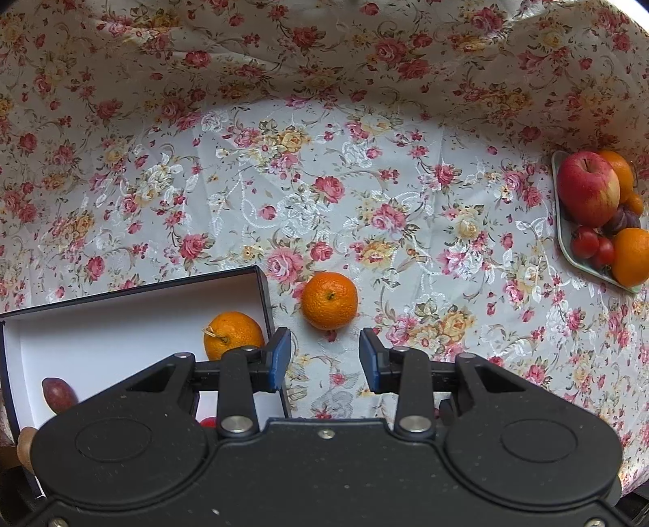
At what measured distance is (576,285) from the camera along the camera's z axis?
23.9cm

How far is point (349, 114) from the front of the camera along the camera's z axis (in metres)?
0.275

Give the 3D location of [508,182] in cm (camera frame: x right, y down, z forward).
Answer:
(18.3, -8.3, 26.0)

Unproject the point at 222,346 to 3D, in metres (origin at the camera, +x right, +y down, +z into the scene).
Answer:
(-0.069, 0.054, 0.184)

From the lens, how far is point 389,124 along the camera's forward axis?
0.898 feet

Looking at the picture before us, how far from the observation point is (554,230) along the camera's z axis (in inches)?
9.87

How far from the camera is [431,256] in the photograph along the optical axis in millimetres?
241

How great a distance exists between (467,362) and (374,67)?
274 mm

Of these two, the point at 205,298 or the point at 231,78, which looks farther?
the point at 231,78

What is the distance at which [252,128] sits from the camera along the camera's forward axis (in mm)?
268

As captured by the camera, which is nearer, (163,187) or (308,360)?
(308,360)

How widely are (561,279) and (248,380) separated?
30.6cm

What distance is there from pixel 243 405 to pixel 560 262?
31.8 centimetres

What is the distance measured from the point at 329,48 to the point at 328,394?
30.4cm

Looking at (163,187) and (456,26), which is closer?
(456,26)

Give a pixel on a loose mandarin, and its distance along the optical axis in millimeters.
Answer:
(329, 300), 202 millimeters

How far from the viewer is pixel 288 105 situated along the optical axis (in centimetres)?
27.7

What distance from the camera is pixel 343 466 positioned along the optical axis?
49 millimetres
